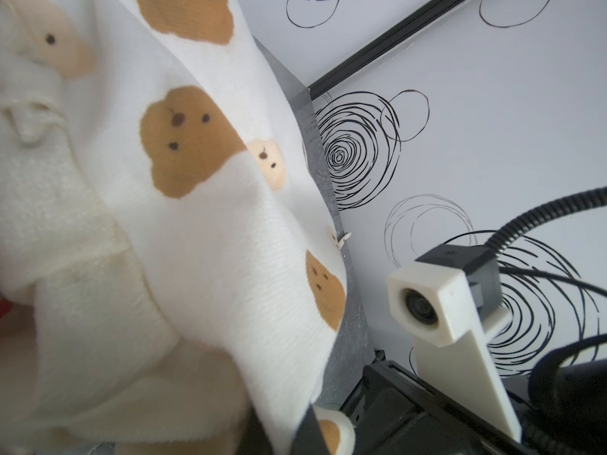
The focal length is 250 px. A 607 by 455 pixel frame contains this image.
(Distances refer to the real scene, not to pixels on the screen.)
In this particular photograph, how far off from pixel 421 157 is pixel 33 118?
69.9cm

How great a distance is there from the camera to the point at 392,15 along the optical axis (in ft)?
2.10

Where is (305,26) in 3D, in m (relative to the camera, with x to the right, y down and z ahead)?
(0.001, -0.435, 0.596)

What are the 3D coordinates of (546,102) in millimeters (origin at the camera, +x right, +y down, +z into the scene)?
(469, -229, 546)

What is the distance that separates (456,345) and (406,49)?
74.9 centimetres

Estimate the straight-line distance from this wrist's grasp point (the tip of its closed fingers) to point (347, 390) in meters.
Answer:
0.47

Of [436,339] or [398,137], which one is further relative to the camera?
[398,137]

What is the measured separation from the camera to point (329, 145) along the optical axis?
0.78 m

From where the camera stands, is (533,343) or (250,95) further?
(533,343)

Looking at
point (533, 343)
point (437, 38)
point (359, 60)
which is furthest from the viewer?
point (359, 60)

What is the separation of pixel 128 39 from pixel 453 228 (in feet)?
2.18

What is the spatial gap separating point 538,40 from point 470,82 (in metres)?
0.12

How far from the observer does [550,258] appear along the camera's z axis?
0.53 metres

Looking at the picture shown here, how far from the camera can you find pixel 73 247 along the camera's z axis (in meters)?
0.07

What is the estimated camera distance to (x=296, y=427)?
0.07m

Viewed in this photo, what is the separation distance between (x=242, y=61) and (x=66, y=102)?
3.53 inches

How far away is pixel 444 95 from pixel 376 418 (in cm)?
68.3

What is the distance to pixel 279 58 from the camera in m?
0.65

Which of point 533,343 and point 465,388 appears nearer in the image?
point 465,388

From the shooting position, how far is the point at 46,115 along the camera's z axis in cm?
7.9

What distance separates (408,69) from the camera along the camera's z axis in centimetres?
67.7

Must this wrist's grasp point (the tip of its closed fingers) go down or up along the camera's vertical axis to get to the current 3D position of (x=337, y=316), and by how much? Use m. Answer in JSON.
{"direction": "up", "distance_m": 0.021}

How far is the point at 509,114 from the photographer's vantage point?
0.57m

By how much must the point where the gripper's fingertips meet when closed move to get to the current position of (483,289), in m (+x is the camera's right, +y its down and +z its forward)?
(0.095, -0.023, 0.037)

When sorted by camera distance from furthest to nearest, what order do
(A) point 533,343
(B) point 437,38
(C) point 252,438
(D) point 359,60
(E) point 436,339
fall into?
(D) point 359,60 > (B) point 437,38 > (A) point 533,343 > (E) point 436,339 > (C) point 252,438

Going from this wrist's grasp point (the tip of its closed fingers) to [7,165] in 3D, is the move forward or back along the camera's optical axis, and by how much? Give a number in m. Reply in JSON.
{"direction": "back", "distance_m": 0.025}

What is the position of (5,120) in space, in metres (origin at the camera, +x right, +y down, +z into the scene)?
(-0.096, -0.032, 0.073)
